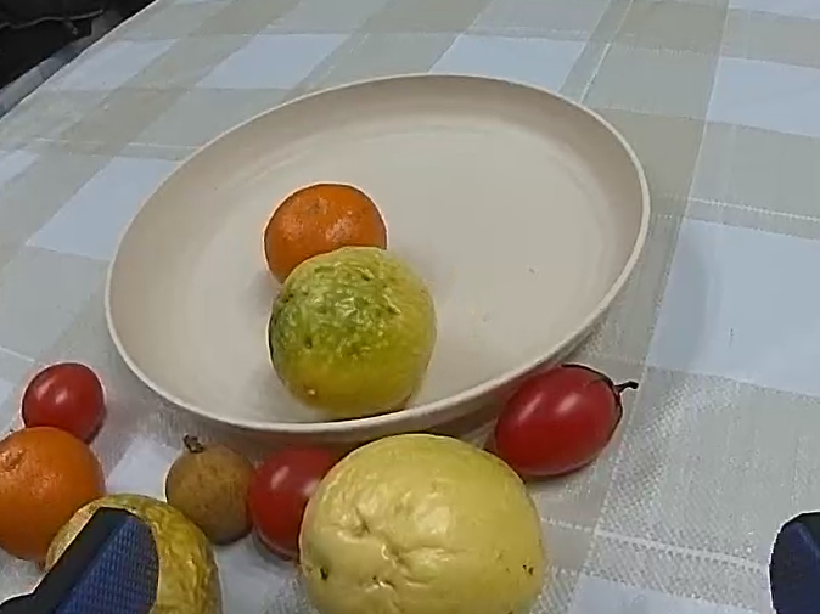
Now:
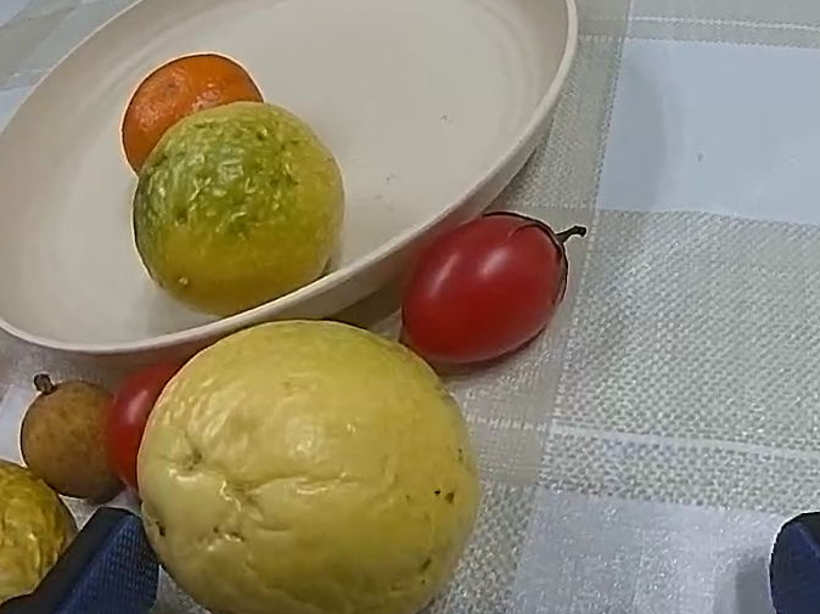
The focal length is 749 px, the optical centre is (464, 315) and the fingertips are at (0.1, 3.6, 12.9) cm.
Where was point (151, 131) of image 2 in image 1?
[295, 245]
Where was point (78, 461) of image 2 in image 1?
[221, 509]
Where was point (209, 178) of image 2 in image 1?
[329, 312]
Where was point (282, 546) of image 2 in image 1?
[421, 593]
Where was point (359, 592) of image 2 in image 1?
out of view
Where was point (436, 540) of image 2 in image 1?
[518, 600]
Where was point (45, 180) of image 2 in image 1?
[174, 258]
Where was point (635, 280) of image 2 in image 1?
[669, 426]
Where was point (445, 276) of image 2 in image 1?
[531, 410]
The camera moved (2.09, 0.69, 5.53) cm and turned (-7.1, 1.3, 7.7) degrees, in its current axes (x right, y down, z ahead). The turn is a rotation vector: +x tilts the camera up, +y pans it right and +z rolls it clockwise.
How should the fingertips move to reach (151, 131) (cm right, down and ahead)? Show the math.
Same point in image 1: (295, 245)
Lens distortion: too large to triangulate
Depth ~ 21.1 cm
Right of the camera ~ -9.7 cm
Down from the camera ~ -5.7 cm
From the fingertips = (right, down, depth) - fingertips = (-9.7, -5.7, 21.1) - (0.1, 3.6, 12.9) = (-9.8, -9.3, 8.2) cm
Would closing now pinch that exact spot? no
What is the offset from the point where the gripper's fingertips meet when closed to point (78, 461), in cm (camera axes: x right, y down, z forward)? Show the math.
Same point in image 1: (221, 509)
Lens distortion: too large to triangulate
Depth ~ 15.9 cm
Right of the camera ~ -9.2 cm
Down from the camera ~ 3.5 cm
From the fingertips = (right, down, depth) - fingertips = (-9.2, 3.5, 15.9) - (0.1, 3.6, 12.9) = (-9.3, -0.1, 3.0) cm
Would closing now pinch that exact spot? no
